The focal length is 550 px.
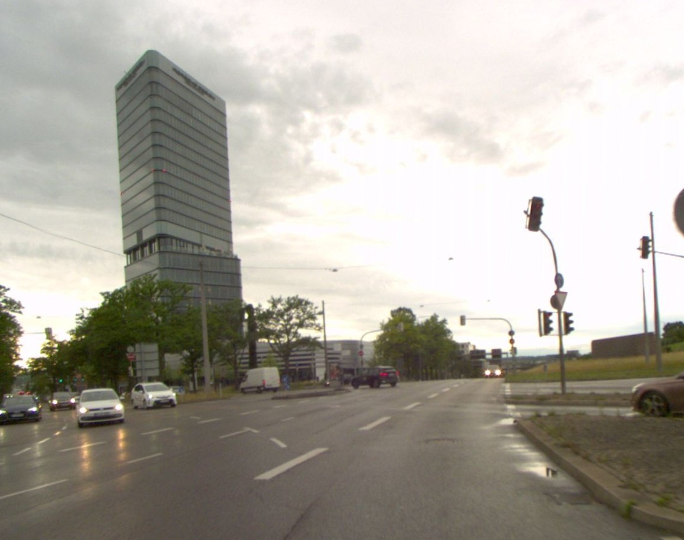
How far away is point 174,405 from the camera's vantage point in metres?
32.3

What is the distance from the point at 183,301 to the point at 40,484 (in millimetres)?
53706

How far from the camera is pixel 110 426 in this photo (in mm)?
20449

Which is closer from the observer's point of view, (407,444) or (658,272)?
(407,444)

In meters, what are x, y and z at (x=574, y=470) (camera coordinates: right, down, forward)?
(3.16, 2.70, 7.07)

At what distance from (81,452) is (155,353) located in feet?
129

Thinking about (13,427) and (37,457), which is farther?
(13,427)

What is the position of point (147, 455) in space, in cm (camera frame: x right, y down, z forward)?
(-415, 394, 1122)

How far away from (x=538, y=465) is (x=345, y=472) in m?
2.98

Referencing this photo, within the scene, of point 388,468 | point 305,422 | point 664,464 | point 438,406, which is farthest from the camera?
point 438,406

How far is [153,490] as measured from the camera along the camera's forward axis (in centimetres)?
762

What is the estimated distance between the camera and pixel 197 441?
13135 mm

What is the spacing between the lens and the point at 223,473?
862 cm

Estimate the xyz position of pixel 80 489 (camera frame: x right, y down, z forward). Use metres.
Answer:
(-4.01, 3.35, 8.01)

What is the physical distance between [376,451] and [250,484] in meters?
3.23

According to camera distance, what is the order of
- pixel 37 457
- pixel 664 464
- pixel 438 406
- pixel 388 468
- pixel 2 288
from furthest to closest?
pixel 2 288
pixel 438 406
pixel 37 457
pixel 388 468
pixel 664 464

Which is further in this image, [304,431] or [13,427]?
[13,427]

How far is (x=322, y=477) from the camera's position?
7.93 metres

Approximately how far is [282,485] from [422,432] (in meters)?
5.80

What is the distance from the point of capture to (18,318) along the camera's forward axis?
226ft

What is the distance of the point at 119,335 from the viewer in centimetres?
5518

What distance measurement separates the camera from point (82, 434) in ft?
57.5

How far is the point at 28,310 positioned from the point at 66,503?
206 ft
